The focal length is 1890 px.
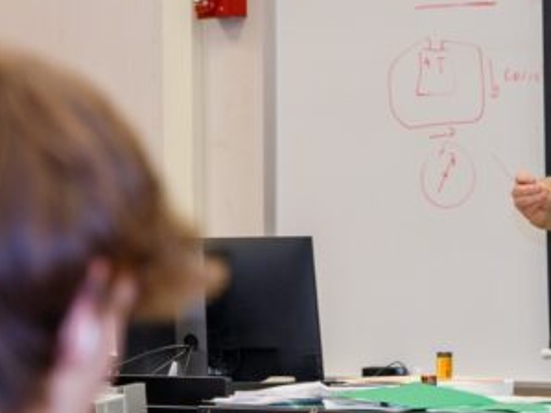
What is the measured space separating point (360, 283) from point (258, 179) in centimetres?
53

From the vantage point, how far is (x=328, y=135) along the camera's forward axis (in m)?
6.01

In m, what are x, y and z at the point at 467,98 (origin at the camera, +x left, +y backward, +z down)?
(-0.57, -5.64, -0.32)

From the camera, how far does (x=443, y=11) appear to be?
5681 millimetres

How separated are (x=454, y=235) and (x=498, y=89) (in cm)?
47

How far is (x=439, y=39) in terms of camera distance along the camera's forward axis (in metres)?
5.70

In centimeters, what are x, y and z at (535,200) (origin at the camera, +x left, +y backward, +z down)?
(-61, -439, -1)

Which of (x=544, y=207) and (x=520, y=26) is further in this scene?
(x=520, y=26)

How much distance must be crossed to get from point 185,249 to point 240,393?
326 centimetres

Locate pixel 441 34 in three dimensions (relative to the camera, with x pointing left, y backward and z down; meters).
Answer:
(-0.50, -5.69, -0.52)

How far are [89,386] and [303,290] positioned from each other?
3.60 m

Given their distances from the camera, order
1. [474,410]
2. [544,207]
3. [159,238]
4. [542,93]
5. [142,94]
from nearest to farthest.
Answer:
[159,238]
[474,410]
[544,207]
[542,93]
[142,94]

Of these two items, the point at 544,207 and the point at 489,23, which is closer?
the point at 544,207

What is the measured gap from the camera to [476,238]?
5638 mm

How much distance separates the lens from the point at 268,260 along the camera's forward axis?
14.8 ft

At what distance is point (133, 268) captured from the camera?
89 centimetres

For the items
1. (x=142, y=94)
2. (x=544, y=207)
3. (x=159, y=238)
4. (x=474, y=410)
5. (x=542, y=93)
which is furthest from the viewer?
(x=142, y=94)

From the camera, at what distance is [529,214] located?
4422 millimetres

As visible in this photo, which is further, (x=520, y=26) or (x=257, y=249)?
(x=520, y=26)

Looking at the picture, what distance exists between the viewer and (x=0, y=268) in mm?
839

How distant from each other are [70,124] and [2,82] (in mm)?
41

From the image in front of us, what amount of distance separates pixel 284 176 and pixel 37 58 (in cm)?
521

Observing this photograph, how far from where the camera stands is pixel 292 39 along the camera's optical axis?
6.09 m
